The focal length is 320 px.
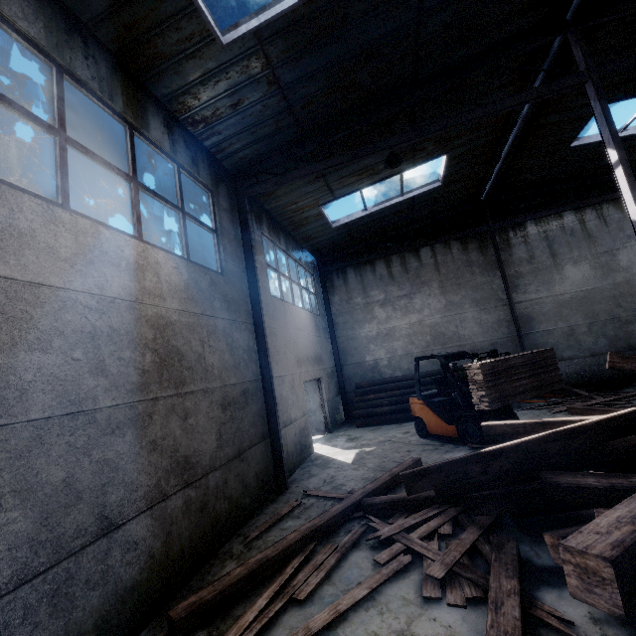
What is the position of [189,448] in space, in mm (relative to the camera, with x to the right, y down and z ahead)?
(-1948, 1978, 4812)

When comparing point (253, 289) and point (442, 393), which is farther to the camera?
point (442, 393)

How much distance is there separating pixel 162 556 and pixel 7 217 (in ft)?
13.8

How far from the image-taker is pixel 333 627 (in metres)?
3.15

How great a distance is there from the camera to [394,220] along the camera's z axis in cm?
1398

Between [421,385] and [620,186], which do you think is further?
[421,385]

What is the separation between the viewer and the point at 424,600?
3293 mm

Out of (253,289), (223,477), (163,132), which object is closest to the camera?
(223,477)

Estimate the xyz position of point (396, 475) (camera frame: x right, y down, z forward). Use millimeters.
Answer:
(1551, 3132, 6324)

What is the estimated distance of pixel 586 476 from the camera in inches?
134

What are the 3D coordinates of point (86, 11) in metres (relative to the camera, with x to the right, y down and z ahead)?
(-3.23, -4.28, 4.44)

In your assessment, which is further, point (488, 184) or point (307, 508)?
point (488, 184)

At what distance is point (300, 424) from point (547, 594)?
6.85 m

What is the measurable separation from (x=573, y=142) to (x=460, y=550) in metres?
13.3

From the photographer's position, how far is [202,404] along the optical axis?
5.31 meters

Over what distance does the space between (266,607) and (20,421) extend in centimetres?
315

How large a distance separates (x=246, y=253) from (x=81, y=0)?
481cm

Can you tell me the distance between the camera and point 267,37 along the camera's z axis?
5398 millimetres

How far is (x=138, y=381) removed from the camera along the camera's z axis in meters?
4.18

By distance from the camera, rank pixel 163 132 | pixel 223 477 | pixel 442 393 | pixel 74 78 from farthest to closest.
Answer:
pixel 442 393
pixel 163 132
pixel 223 477
pixel 74 78

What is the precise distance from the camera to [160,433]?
435 centimetres

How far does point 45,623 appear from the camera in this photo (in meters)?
2.74

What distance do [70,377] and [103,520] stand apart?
5.14 ft
